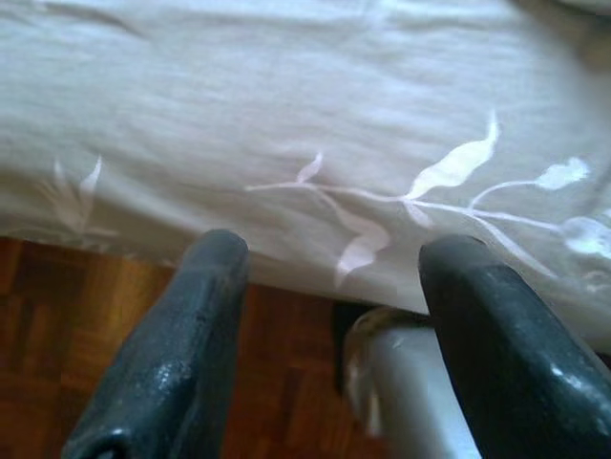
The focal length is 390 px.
the surface at (577,105) range from camera: 8.5 inches
camera-to-surface at (442,320) distance: 3.6 inches
the surface at (239,55) z-depth: 8.8 inches
